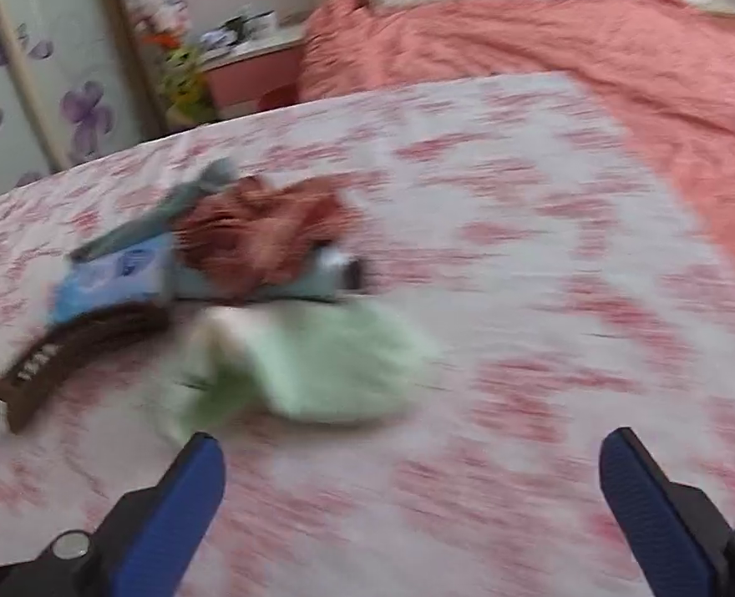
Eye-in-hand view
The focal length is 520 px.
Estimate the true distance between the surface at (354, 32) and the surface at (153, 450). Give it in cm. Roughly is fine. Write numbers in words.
One hundred sixty centimetres.

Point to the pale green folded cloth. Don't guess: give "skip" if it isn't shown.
(326, 362)

